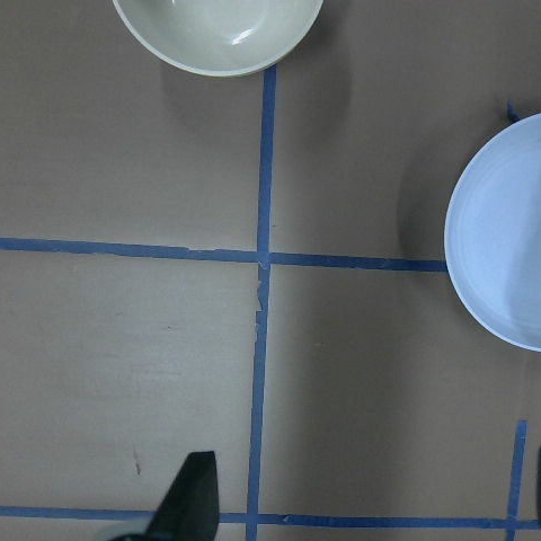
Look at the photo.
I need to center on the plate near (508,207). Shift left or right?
right
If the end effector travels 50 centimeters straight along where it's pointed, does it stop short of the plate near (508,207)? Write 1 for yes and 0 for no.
0
